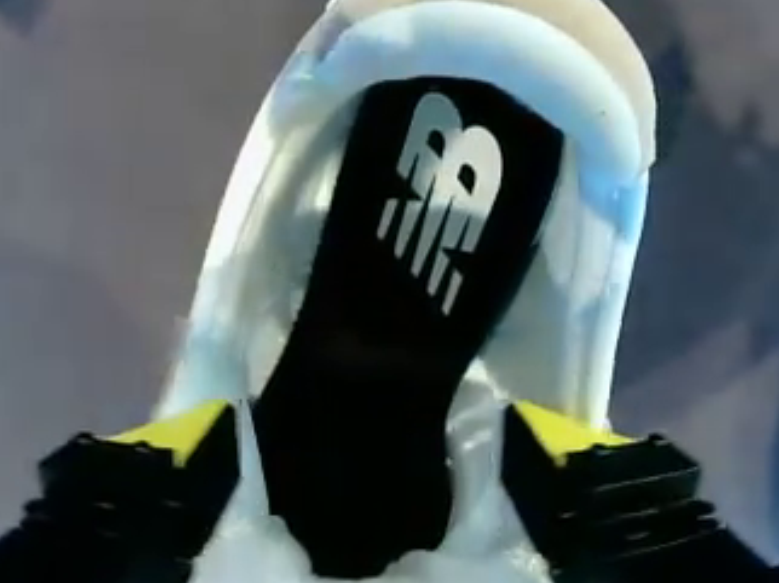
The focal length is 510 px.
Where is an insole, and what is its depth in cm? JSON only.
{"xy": [448, 170], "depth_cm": 13.1}
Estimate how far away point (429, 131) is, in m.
0.13
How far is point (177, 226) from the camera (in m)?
0.19
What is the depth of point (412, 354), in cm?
14.1
